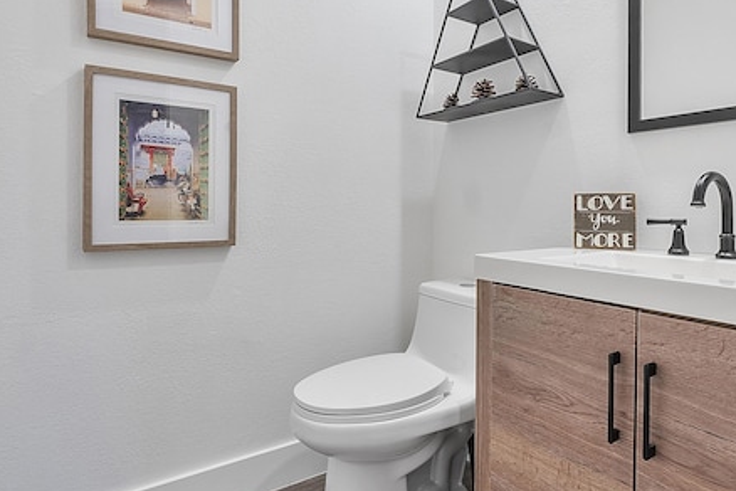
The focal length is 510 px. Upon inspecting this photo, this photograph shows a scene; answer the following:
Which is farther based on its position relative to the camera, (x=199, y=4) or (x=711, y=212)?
(x=199, y=4)

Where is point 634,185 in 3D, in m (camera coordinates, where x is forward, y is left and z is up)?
(1.44, -0.79, 0.18)

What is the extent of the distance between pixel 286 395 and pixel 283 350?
172mm

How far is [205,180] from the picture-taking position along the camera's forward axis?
1.70m

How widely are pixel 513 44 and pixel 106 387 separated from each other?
171cm

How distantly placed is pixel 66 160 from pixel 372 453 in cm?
120

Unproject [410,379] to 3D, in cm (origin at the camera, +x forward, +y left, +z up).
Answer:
(157, -13, -41)

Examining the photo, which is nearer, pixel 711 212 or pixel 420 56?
pixel 711 212

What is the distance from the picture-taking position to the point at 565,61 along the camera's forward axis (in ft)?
5.26

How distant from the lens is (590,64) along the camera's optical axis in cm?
153

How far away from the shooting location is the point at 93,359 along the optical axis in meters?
1.58

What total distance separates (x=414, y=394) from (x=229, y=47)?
1.27m

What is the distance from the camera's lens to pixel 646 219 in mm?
1412

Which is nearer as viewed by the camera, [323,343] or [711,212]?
[711,212]

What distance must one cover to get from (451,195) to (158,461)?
1.42 m

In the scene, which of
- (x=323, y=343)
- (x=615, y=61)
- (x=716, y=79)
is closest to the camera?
(x=716, y=79)

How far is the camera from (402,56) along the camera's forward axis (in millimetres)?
2095

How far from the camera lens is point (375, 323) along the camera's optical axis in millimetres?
2105

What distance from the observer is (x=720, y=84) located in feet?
4.06

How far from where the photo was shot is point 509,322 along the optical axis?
1152 mm

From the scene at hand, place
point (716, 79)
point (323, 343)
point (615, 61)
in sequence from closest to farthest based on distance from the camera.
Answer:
1. point (716, 79)
2. point (615, 61)
3. point (323, 343)

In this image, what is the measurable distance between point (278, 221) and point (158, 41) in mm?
697

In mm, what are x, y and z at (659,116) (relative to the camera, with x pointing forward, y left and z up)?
(1362, -822, 362)
